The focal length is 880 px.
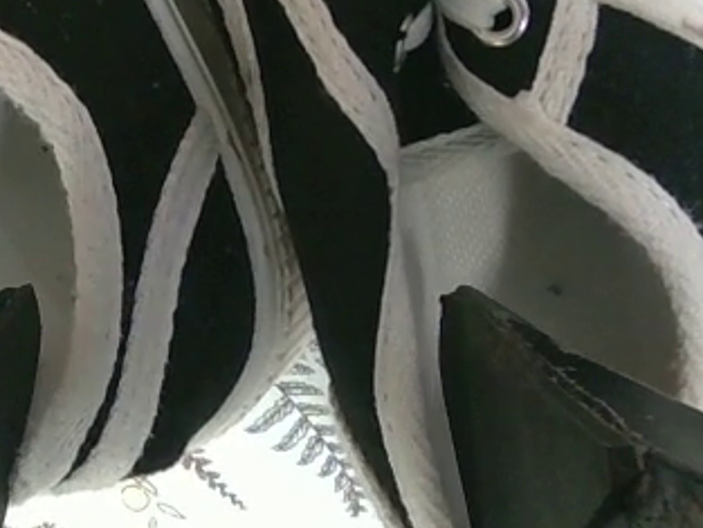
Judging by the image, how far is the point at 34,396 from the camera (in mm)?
137

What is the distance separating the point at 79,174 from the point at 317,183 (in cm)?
3.5

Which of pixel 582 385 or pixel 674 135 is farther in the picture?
pixel 674 135

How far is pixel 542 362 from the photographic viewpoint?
0.111m

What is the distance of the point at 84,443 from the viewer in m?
0.132

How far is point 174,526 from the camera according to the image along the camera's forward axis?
224 mm

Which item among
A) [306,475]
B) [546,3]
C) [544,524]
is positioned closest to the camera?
[544,524]

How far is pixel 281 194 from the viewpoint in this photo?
0.137 metres

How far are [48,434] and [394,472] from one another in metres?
0.051

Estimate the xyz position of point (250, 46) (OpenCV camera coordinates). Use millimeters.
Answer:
(-16, -33, 132)

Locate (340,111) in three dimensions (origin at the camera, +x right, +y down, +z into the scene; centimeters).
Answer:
(-0.2, -2.2, 12.6)

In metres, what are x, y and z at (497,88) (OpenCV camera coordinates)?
(0.021, -0.025, 0.127)

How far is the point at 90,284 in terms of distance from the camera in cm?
12.5

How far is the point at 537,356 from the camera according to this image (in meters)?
0.113

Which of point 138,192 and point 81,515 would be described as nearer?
point 138,192

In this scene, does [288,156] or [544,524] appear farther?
[288,156]

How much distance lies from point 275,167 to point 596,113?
0.048 metres

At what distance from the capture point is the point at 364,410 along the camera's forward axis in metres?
0.135

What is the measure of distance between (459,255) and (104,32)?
6.5 cm

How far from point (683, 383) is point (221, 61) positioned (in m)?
0.086

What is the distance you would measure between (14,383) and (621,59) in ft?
0.324

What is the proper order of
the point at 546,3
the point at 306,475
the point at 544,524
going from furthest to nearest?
the point at 306,475, the point at 546,3, the point at 544,524

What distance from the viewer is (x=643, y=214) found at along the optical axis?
124mm
